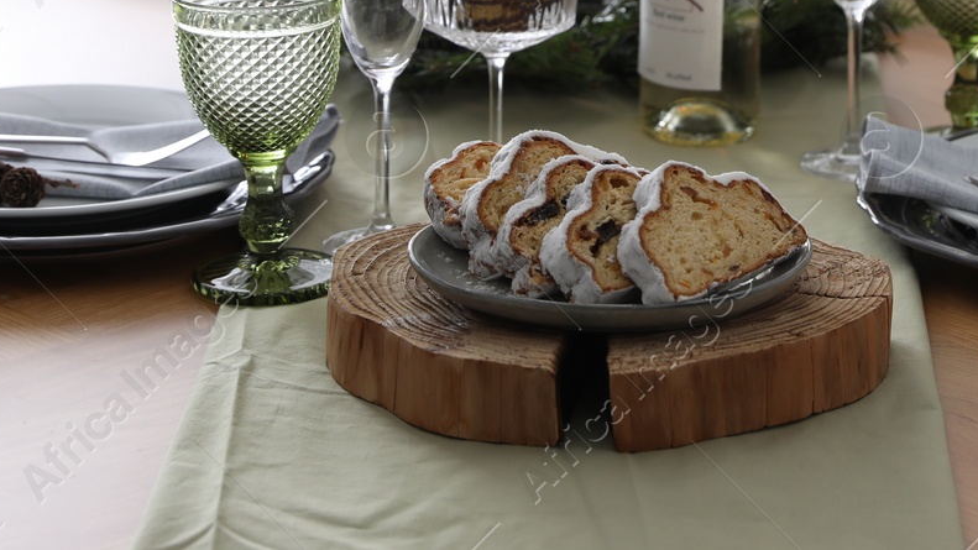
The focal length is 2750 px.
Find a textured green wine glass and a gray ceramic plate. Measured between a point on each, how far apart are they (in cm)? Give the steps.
Textured green wine glass: pixel (261, 111), depth ≈ 145.6 cm
Gray ceramic plate: pixel (597, 313), depth ≈ 133.5 cm
Difference across the image ≈ 20.0 cm
Depth difference = 145.6 - 133.5 = 12.1 cm
Total distance = √(difference across the image² + depth difference²) = √(20.0² + 12.1²) = 23.4 cm
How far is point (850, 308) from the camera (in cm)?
137.0
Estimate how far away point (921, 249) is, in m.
1.491
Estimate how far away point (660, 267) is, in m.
1.339
